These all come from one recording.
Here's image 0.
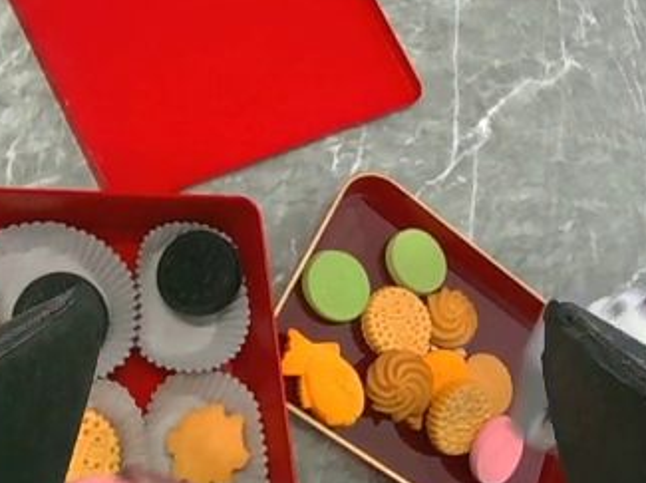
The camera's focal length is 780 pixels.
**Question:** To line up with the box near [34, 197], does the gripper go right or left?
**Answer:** left

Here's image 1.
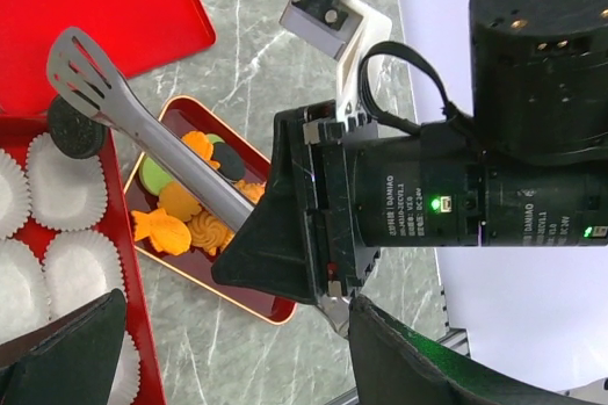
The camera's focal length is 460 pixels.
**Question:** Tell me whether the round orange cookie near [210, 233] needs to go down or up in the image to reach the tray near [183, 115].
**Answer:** up

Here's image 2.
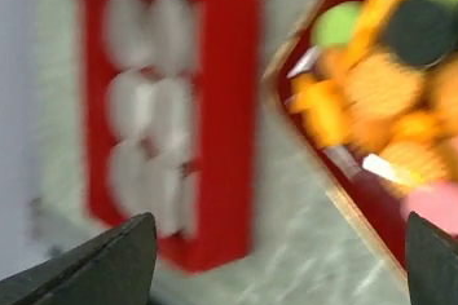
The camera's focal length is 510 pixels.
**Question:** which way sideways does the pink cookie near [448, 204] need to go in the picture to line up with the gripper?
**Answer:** left

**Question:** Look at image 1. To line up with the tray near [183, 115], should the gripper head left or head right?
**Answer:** left

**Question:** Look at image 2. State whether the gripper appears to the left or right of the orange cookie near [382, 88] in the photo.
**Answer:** left

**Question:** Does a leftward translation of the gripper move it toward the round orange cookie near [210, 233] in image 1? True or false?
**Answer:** true

